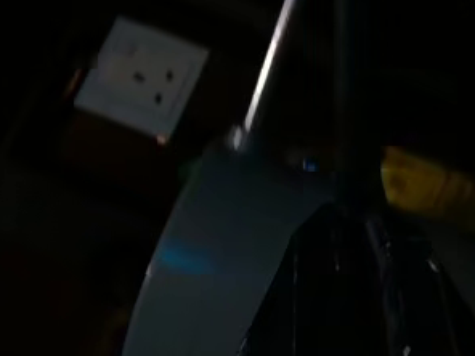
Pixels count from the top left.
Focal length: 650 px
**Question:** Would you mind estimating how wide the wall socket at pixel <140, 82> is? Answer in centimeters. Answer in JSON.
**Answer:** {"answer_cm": 8}

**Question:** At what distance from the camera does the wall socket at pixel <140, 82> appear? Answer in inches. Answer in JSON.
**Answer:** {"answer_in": 20}

